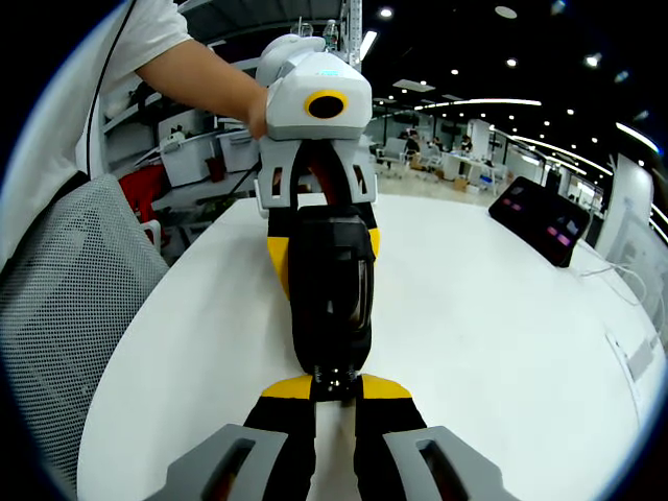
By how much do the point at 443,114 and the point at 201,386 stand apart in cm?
649.8

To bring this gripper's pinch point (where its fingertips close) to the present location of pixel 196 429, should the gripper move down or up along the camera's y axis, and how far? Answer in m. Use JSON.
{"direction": "down", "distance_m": 0.040}

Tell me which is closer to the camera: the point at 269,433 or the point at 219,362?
the point at 269,433

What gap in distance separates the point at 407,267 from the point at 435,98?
628.2 cm

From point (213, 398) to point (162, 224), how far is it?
1.595m

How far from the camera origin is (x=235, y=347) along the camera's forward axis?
0.482 feet

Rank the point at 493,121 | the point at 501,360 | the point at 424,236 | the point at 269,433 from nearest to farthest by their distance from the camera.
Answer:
the point at 269,433
the point at 501,360
the point at 424,236
the point at 493,121

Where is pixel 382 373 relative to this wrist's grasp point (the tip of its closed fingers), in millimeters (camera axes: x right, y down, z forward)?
(27, 12, 10)

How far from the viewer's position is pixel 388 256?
0.861 feet

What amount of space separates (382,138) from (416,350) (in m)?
5.823

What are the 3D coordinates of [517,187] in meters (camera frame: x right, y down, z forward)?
(0.406, -0.175, 0.352)

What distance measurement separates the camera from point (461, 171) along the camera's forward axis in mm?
3839

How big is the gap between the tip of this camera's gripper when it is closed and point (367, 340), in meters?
0.024

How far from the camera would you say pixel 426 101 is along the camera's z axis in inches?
167.23

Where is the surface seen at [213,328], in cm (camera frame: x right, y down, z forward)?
(-10.3, 5.3, 15.9)

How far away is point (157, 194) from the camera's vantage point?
37.54 inches

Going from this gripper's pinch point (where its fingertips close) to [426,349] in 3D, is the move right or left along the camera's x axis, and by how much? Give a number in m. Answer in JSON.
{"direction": "right", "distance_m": 0.064}

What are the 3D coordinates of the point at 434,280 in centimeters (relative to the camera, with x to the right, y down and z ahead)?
(10.6, 1.7, 22.3)

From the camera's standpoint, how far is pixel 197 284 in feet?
0.671

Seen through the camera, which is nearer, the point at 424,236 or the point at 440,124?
the point at 424,236

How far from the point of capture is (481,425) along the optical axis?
0.092 metres

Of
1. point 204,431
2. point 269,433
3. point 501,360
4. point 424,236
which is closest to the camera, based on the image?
point 269,433

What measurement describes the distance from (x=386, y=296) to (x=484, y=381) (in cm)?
11.7

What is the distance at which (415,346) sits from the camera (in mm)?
154

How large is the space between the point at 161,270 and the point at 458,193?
159.88 inches

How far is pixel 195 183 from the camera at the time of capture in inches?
41.18

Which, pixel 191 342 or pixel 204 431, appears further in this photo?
pixel 191 342
